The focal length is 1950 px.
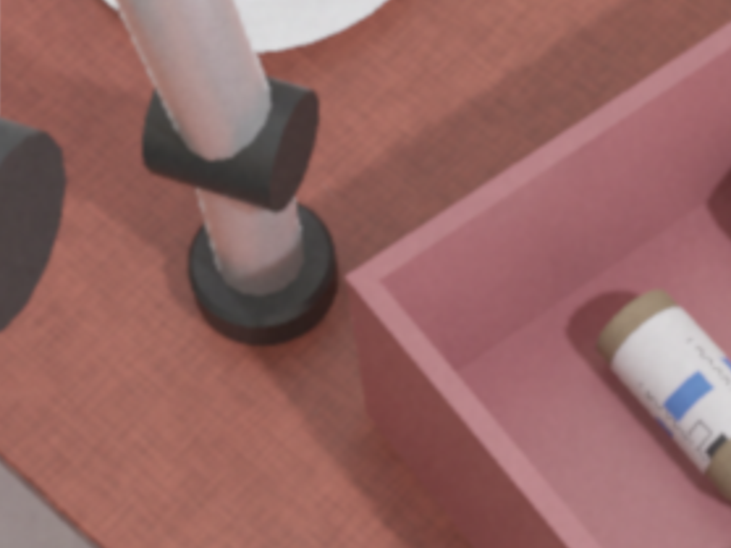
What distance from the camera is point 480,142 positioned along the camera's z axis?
1.240 metres

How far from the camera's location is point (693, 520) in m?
1.108

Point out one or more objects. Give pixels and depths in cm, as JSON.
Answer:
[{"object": "bottle", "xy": [716, 415], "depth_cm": 108.2}]

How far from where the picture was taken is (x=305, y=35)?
1.267 m

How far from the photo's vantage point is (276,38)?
1269mm

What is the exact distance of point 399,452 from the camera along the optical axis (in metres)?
1.138

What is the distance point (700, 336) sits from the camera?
111.1 centimetres

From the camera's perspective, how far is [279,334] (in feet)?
3.822
